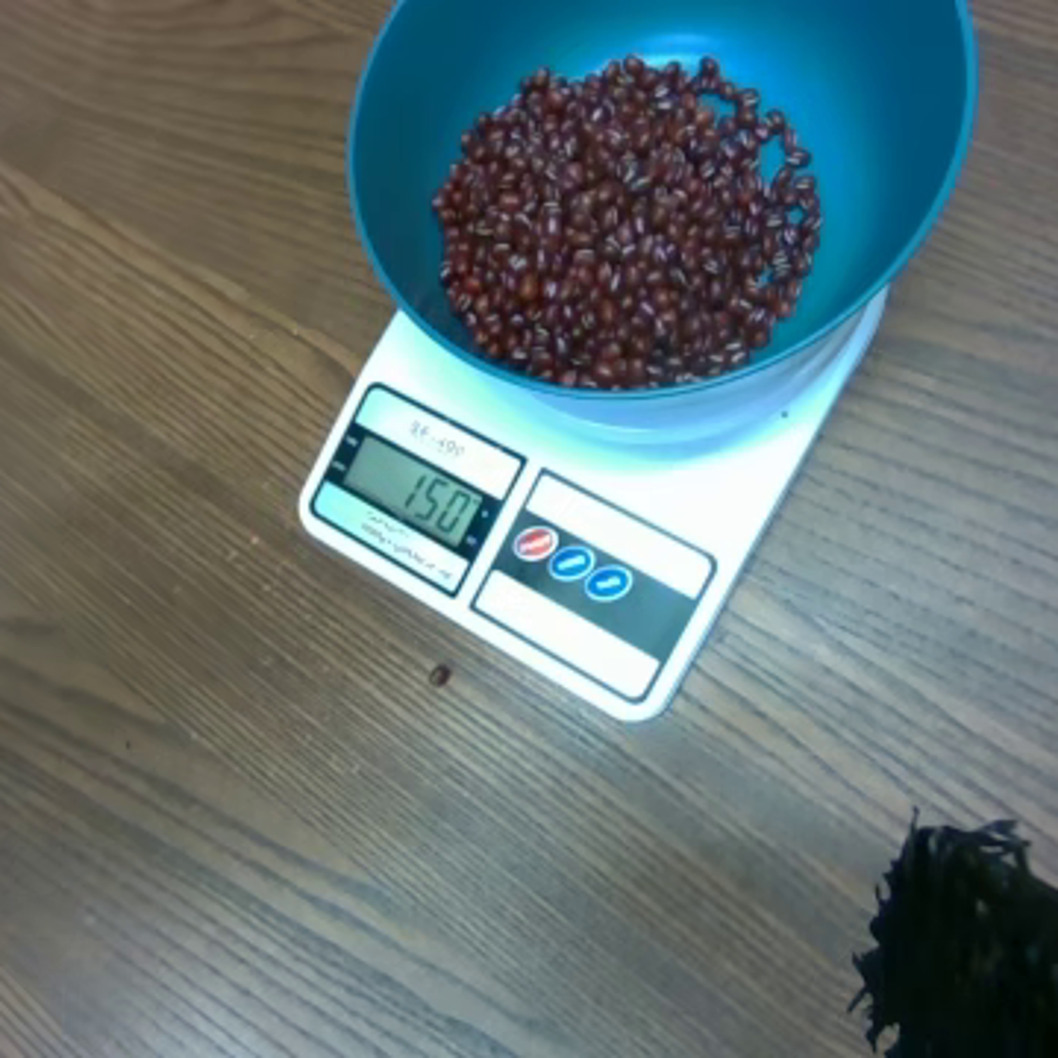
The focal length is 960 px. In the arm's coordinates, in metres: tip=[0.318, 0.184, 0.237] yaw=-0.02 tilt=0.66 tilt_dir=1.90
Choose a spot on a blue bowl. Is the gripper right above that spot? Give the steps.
Blue bowl: pixel (859, 63)
Spot straight below the gripper: (619, 757)
Gap right in the image: about 0.083 m
Gap up in the image: about 0.207 m
Image right, in the arm's axes = (cos(yaw), sin(yaw)) = (cos(-0.02), sin(-0.02)) = (1.000, -0.020)
Image up, in the arm's axes = (-sin(yaw), cos(yaw)) = (0.020, 1.000)
Move = gap right * image right + gap up * image up = 0.083 * (1.000, -0.020) + 0.207 * (0.020, 1.000) = (0.087, 0.205) m
Goal = tip + move = (0.318, 0.184) + (0.087, 0.205) = (0.405, 0.389) m
Length of the move = sqrt(0.087^2 + 0.205^2) = 0.223 m
Lined up (within 0.02 m)? 0.223 >= 0.02, so no
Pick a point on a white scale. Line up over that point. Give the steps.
White scale: pixel (559, 515)
Spot straight below the gripper: (619, 757)
Gap right in the image: about -0.017 m
Gap up in the image: about 0.082 m
Image right, in the arm's axes = (cos(yaw), sin(yaw)) = (cos(-0.02), sin(-0.02)) = (1.000, -0.020)
Image up, in the arm's axes = (-sin(yaw), cos(yaw)) = (0.020, 1.000)
Move = gap right * image right + gap up * image up = -0.017 * (1.000, -0.020) + 0.082 * (0.020, 1.000) = (-0.015, 0.082) m
Goal = tip + move = (0.318, 0.184) + (-0.015, 0.082) = (0.303, 0.266) m
Length of the move = sqrt((-0.015)^2 + 0.082^2) = 0.083 m
Lined up before the move (within 0.02 m)? 0.083 >= 0.02, so no
